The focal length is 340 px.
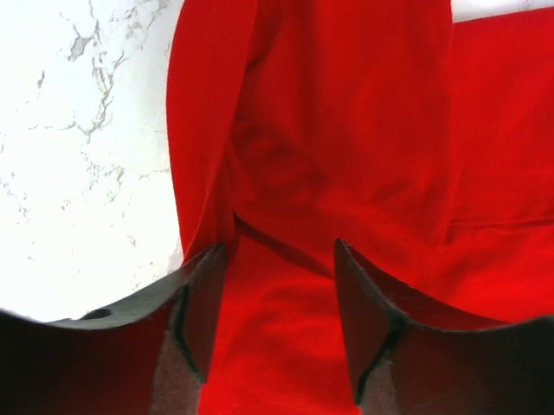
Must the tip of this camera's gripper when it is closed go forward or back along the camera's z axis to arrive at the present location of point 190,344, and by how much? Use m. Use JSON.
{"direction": "back", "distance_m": 0.058}

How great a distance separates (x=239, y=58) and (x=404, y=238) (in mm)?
111

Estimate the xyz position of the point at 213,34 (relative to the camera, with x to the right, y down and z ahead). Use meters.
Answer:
(-0.023, -0.059, 0.113)

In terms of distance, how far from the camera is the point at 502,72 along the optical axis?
0.472 ft

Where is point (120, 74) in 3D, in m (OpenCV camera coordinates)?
(-0.068, -0.056, 0.141)

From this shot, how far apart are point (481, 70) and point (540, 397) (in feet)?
0.480

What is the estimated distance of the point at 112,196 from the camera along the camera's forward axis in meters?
0.157

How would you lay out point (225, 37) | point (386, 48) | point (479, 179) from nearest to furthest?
point (225, 37)
point (386, 48)
point (479, 179)

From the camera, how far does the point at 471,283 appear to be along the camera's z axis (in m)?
0.173

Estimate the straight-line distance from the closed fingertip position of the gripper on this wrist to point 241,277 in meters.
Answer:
0.024

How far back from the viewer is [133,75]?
141 millimetres

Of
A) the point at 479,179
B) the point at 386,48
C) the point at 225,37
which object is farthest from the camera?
the point at 479,179

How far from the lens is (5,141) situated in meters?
0.147

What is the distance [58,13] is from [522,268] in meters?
0.242

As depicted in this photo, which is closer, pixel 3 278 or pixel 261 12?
pixel 261 12

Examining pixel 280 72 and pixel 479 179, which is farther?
pixel 479 179

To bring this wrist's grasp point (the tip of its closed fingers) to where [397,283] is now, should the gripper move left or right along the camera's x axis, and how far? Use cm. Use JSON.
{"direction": "right", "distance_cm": 3.5}

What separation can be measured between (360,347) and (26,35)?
0.171m

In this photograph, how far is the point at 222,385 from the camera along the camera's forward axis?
16.7cm

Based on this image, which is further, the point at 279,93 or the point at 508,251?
the point at 508,251

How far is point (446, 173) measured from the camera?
0.141 meters

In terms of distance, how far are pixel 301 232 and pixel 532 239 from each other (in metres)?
0.117

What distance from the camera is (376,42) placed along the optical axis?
13.2cm

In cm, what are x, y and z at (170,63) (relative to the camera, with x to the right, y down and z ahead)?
(-4.1, -5.4, 12.6)

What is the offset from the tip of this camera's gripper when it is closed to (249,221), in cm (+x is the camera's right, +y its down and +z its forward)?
(-1.3, -1.3, 0.4)

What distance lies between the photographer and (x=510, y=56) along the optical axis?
0.142 m
